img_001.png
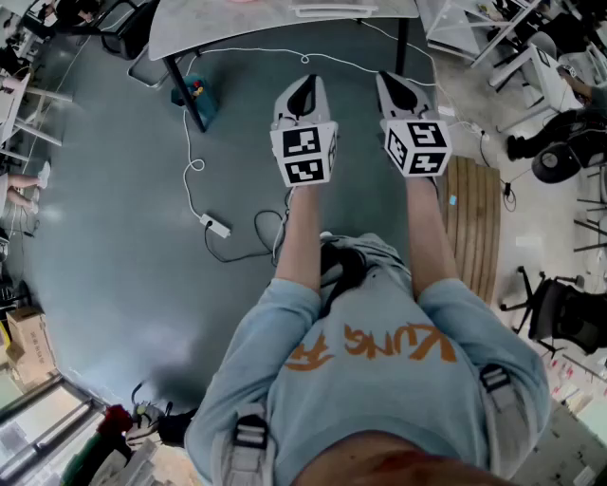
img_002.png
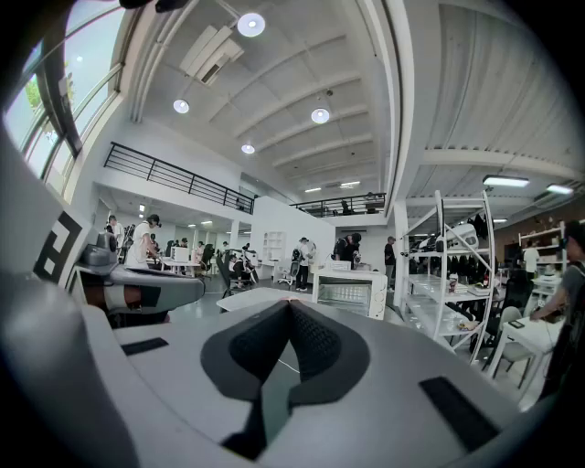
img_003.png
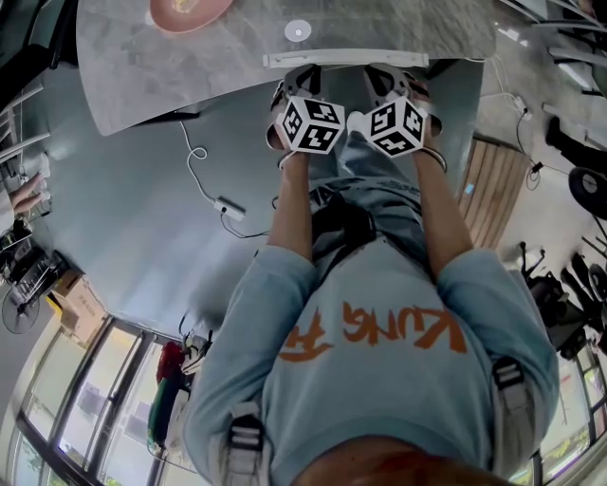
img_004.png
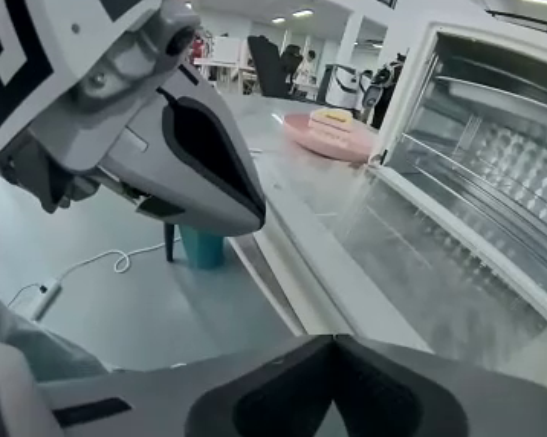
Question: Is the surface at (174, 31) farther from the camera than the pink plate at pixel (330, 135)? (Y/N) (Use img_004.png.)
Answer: N

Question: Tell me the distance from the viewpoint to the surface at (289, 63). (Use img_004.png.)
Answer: About 3.53 m

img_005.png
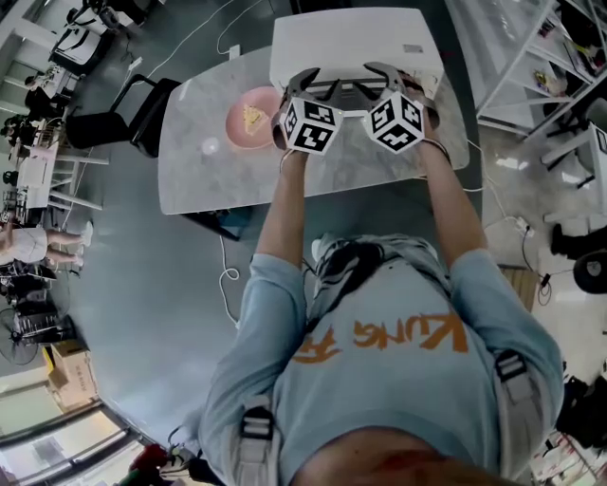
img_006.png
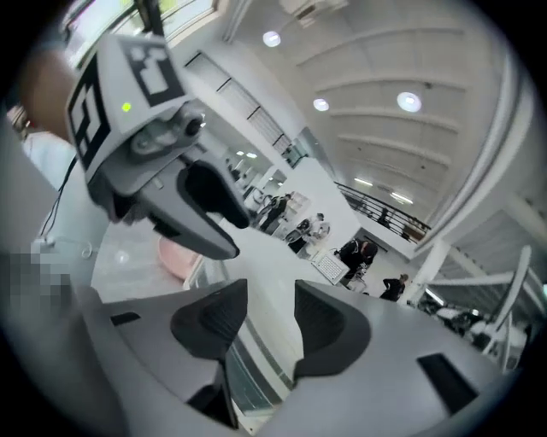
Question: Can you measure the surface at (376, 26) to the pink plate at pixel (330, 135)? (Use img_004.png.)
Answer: About 5.69 m

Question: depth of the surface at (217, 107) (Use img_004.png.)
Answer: About 0.15 m

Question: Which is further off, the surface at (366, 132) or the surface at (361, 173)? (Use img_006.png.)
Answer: The surface at (361, 173)

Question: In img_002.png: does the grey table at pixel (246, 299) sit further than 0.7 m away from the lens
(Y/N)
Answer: Y

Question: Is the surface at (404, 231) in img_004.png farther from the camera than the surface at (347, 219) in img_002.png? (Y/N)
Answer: N

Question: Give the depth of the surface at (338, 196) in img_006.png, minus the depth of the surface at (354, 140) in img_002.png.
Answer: -1.05 m

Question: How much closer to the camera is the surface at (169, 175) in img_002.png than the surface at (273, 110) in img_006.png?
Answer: 0.77 m

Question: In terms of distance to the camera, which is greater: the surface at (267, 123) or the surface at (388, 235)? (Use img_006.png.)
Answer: The surface at (267, 123)

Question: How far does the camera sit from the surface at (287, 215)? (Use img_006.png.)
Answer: About 4.70 m

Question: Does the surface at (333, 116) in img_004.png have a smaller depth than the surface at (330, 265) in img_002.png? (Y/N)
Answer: Y

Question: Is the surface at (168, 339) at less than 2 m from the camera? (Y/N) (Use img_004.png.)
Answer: Y

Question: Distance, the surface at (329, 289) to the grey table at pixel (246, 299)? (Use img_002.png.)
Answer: About 0.63 m

